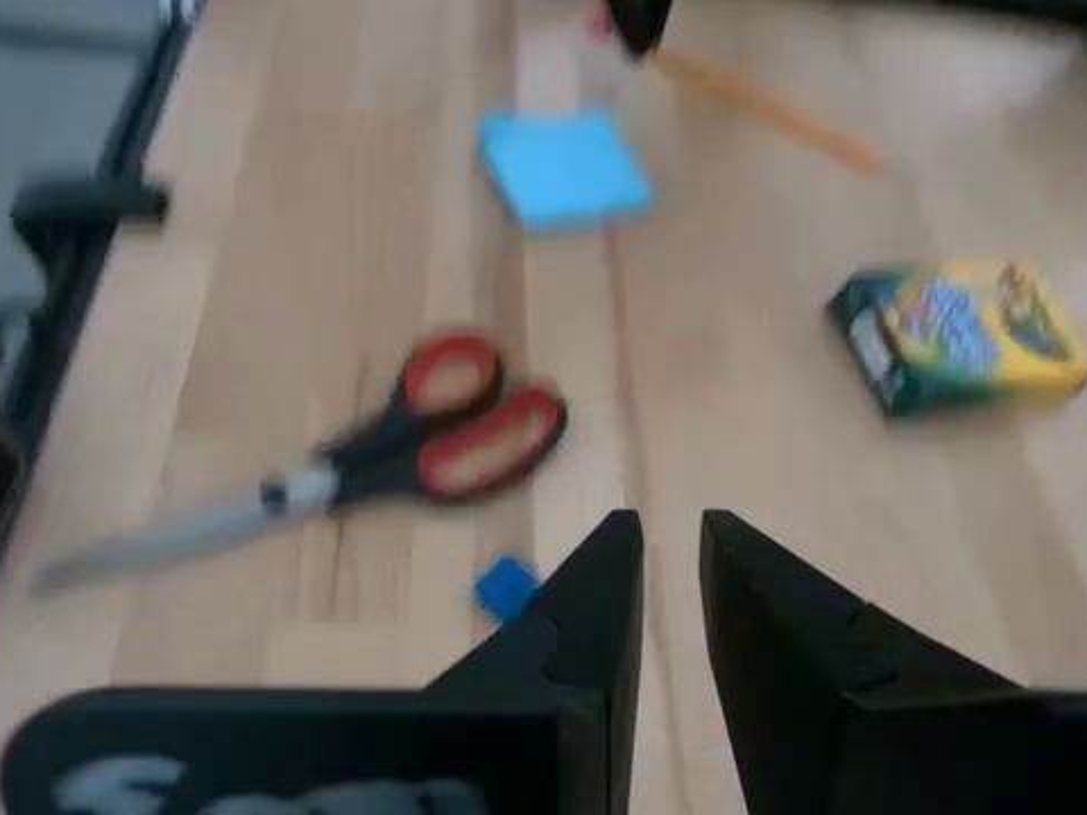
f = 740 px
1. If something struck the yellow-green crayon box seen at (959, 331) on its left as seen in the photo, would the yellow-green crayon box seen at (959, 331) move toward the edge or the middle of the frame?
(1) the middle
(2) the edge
(2) the edge
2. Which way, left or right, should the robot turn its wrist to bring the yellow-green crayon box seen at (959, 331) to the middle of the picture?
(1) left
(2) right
(2) right
